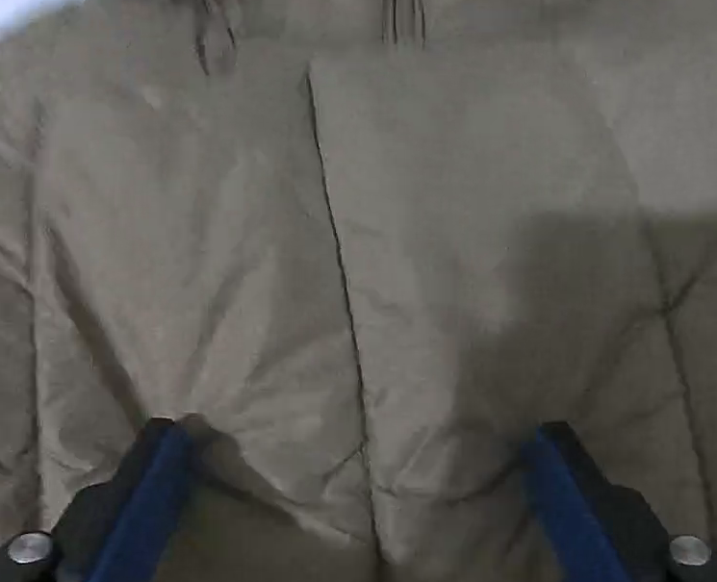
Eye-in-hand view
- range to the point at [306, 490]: 107 mm
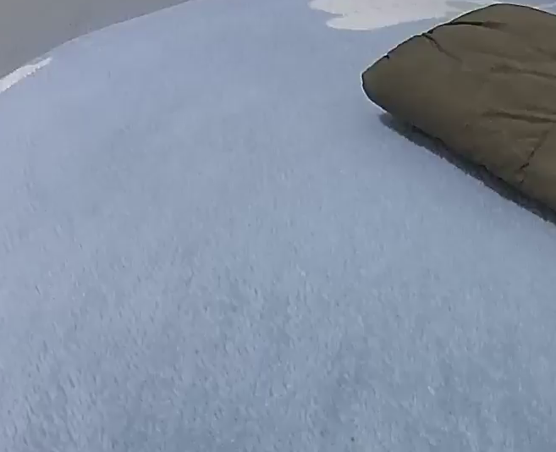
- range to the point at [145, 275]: 155 mm
